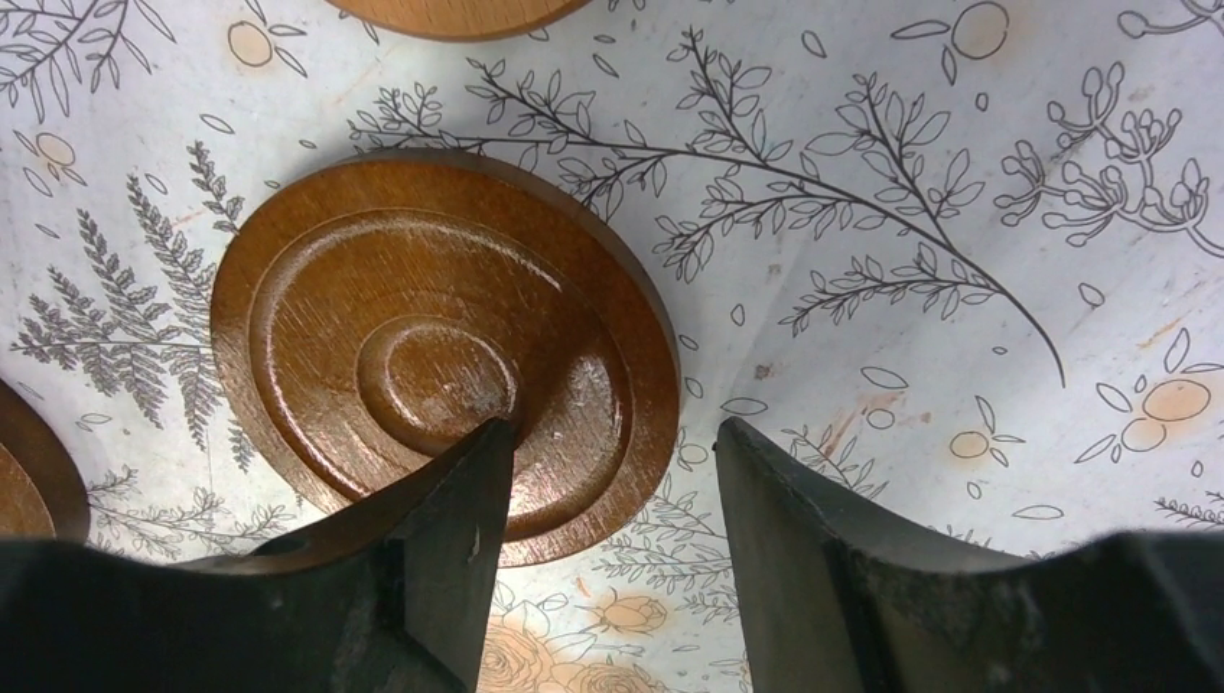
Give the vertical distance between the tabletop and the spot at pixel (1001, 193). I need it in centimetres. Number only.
0.0
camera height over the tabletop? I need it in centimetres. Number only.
12.5
